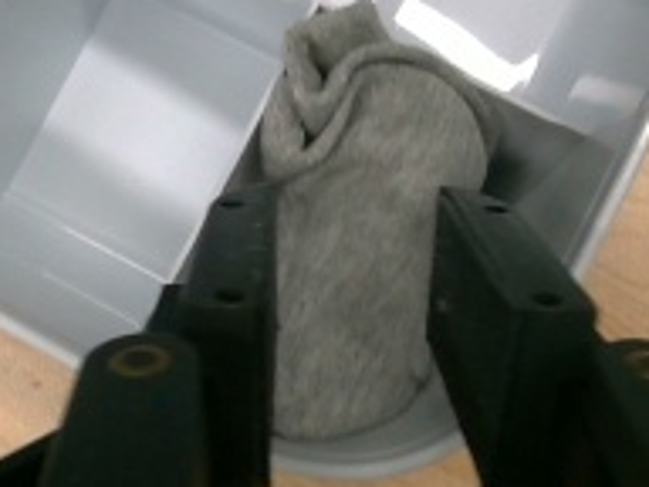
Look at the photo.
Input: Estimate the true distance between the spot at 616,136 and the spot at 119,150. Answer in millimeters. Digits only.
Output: 126
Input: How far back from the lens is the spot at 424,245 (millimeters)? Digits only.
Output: 119
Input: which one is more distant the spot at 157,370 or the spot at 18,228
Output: spot at 18,228
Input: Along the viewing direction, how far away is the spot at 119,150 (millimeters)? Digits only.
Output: 196
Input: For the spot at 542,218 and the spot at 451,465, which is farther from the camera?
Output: spot at 451,465
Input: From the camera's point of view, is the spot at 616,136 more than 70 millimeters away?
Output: yes
